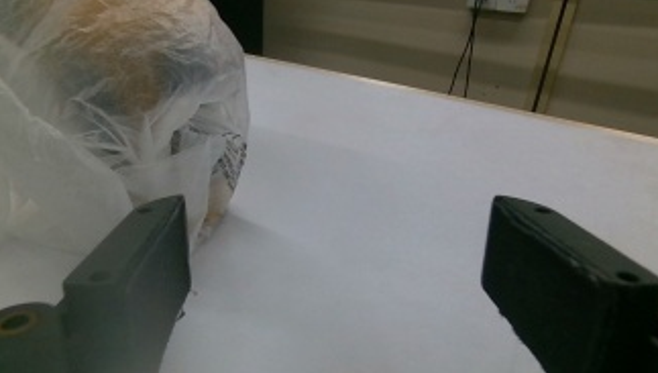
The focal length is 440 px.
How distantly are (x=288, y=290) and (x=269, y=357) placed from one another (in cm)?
4.5

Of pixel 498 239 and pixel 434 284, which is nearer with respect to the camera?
pixel 498 239

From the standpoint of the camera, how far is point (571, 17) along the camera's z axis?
4.446 ft

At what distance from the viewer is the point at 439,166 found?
0.352 meters

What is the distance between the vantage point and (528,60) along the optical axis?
145.0 centimetres

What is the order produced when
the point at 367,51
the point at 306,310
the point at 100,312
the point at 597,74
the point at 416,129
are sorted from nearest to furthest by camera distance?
the point at 100,312, the point at 306,310, the point at 416,129, the point at 597,74, the point at 367,51

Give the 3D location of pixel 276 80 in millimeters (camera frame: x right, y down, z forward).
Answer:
(-63, -125, 522)

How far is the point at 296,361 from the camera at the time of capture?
19.4 centimetres

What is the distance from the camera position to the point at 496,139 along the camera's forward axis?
0.395 m

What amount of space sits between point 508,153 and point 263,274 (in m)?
0.235

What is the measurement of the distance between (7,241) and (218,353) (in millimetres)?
167

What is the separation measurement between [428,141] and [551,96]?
127.6 centimetres

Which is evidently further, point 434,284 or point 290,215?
point 290,215

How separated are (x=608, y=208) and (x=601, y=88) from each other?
1308mm

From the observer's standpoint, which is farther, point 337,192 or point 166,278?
point 337,192

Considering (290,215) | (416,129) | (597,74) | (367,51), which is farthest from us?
(367,51)

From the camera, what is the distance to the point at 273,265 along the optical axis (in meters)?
0.250

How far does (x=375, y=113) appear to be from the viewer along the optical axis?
1.447 feet

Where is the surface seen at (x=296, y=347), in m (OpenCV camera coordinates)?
(-0.015, 0.074, 0.201)

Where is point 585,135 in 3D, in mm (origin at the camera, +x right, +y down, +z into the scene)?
(225, -45, 406)

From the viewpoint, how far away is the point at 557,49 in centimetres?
140.5

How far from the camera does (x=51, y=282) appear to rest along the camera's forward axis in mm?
230

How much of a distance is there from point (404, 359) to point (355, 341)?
0.91 inches
